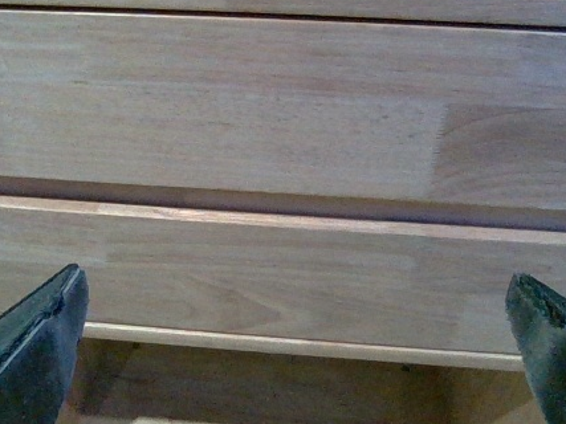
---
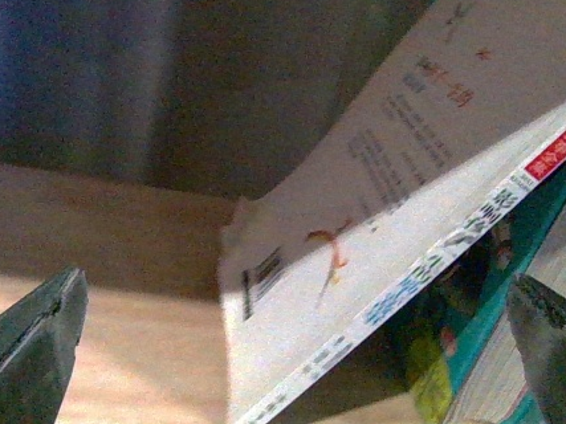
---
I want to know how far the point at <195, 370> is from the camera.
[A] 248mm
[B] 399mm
[A]
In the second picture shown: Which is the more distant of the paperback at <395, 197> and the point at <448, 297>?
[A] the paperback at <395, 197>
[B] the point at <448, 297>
[B]
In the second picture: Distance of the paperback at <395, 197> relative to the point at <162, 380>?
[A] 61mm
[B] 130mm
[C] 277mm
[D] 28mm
[B]
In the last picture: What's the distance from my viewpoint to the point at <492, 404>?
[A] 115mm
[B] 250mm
[B]
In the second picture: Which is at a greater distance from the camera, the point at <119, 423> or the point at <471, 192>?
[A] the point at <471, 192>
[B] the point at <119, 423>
[B]
